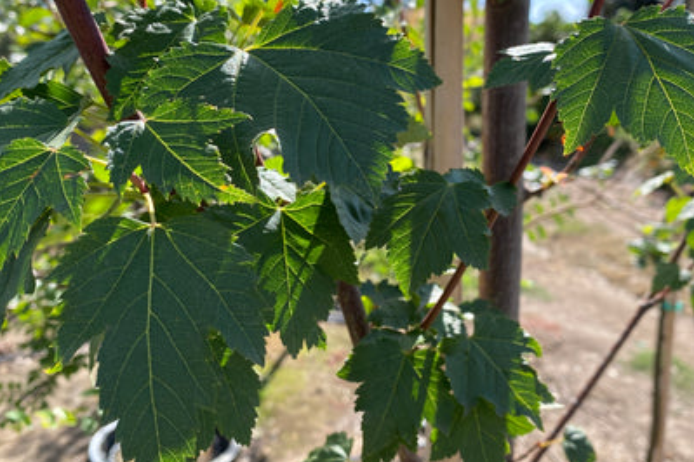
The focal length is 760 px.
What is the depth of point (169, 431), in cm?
43.2
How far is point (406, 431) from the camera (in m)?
0.566
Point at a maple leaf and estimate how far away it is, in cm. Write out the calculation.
Position in the image: (308, 91)
Edges: (162, 63), (433, 84)
Span in pixels = sqrt((433 - 162)**2 + (84 - 63)**2) = 272 px
Physical span ~ 16.1 cm
Distance from the camera = focal length * physical span / span in pixels = 760 * 16.1 / 272 = 45.0 cm
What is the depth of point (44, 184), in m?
0.433
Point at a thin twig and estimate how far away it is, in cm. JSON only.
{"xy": [599, 372], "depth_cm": 94.5}
